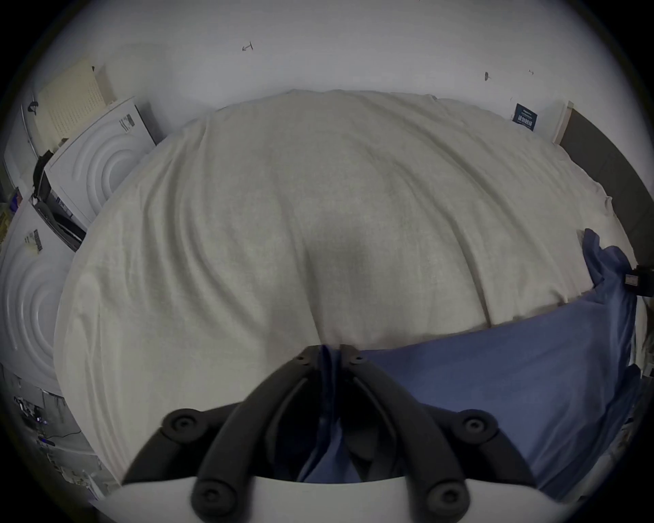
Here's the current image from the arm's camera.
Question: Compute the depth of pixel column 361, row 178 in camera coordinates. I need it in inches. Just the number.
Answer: 7.7

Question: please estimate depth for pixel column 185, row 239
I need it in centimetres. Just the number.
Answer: 17.8

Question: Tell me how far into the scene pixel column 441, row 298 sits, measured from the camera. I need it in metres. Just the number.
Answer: 0.127

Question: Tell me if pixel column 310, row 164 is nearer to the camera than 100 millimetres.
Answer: No

